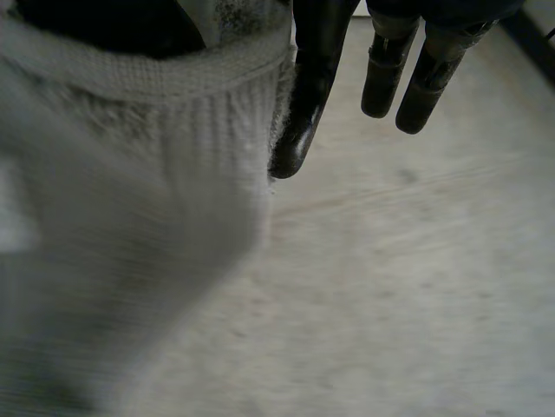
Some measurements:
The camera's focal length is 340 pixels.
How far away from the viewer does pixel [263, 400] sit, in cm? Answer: ~51.6 centimetres
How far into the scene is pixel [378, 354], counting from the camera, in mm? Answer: ~583 millimetres
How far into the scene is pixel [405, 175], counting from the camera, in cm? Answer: ~78.5 centimetres
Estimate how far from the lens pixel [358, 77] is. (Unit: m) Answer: ~0.903 metres
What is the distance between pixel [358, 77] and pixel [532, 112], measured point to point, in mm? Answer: ~545 millimetres
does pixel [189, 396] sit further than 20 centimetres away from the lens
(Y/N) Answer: Y
